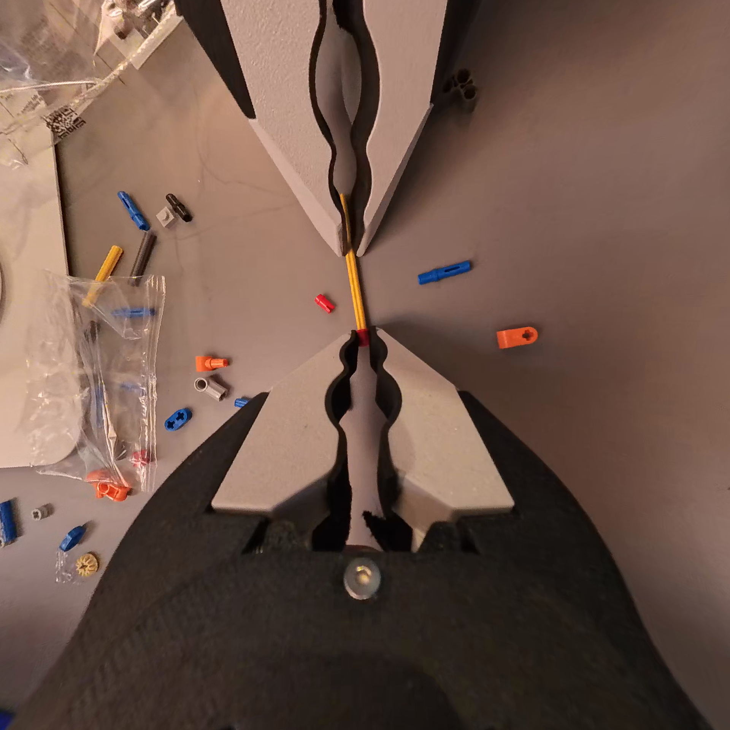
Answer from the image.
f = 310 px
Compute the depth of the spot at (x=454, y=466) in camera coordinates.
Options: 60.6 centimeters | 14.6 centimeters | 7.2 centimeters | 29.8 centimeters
7.2 centimeters
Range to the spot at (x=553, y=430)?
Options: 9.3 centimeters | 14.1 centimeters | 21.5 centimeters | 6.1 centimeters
14.1 centimeters
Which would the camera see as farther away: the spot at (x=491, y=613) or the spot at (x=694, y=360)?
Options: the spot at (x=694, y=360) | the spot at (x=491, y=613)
the spot at (x=694, y=360)
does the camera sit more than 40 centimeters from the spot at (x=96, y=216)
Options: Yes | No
No
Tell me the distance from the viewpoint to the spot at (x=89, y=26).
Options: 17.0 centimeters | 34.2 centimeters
17.0 centimeters
